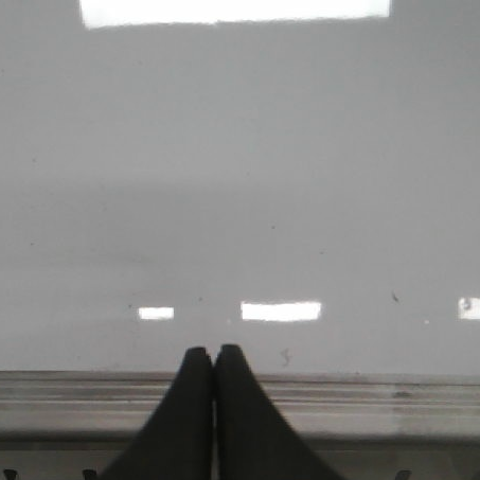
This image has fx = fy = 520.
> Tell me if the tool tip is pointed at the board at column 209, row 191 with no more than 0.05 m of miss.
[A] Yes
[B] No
A
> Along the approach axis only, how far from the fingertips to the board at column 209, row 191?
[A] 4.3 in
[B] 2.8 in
B
